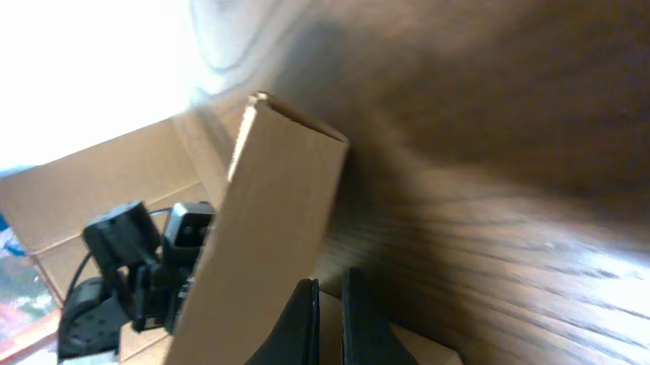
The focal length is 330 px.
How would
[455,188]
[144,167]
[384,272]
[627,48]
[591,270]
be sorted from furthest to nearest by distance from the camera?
[144,167]
[384,272]
[455,188]
[591,270]
[627,48]

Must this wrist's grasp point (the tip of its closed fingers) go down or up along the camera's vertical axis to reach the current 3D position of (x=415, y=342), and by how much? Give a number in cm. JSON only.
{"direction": "down", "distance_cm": 4.1}

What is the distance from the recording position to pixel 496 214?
87 mm

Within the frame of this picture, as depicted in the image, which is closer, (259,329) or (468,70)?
(468,70)

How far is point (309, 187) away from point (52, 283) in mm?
1102

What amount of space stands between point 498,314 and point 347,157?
0.263 ft

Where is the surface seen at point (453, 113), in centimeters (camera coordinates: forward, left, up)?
(8.4, -3.4, 1.7)

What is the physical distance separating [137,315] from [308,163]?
11.82 inches

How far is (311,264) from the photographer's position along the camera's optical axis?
0.409ft

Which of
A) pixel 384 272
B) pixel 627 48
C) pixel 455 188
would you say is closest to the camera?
pixel 627 48

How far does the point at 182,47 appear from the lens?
1.123 ft

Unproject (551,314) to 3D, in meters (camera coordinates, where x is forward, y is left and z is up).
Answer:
(0.086, -0.060, -0.035)

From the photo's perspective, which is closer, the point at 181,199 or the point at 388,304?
the point at 388,304

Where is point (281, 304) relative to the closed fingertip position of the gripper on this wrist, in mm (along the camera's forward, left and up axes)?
(23, 14, -9)

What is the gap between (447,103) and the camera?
8.5 cm

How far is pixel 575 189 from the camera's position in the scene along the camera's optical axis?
66 millimetres

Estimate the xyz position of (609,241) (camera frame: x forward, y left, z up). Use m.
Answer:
(0.065, -0.058, -0.012)

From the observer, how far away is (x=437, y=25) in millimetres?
76

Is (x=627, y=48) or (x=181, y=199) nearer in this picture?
(x=627, y=48)

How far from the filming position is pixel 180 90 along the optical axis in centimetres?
50.0

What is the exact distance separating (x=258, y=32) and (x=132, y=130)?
95.2cm

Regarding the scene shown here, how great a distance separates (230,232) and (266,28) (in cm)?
10.0

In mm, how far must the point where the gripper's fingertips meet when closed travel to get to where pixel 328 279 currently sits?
171

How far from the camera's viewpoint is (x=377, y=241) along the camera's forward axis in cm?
15.6

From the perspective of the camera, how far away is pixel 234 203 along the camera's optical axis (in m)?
0.113

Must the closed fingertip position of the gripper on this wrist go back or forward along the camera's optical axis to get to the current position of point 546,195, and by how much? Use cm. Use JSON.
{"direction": "back", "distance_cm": 2.3}
